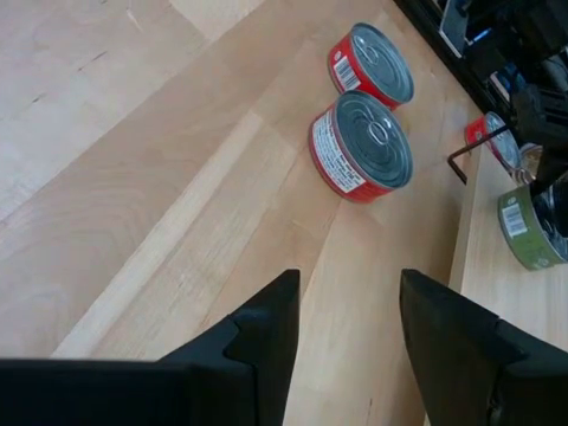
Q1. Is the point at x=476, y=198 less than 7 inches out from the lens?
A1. No

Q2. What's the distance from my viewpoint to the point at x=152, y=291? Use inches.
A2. 7.4 inches from the camera.

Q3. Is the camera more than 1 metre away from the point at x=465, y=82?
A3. No

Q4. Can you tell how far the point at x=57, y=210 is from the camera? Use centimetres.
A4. Maybe 17.9 centimetres.

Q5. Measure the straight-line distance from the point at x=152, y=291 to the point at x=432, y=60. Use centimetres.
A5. About 49.5 centimetres, straight-line.

